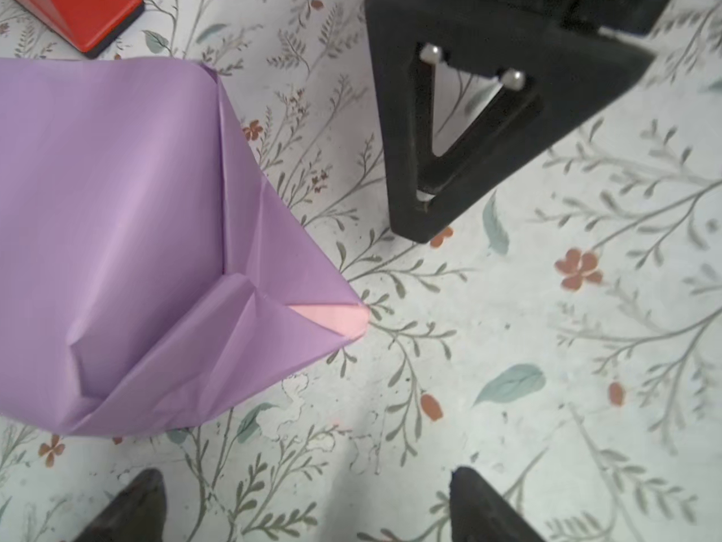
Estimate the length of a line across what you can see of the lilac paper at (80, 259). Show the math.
Physical span: about 13.7 cm
Opposite edges: (78, 433), (84, 62)
Apparent span = sqrt((84 - 78)^2 + (433 - 62)^2) = 371 px
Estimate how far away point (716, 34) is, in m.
0.19
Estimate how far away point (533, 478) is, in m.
0.15
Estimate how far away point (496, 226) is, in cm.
18.3
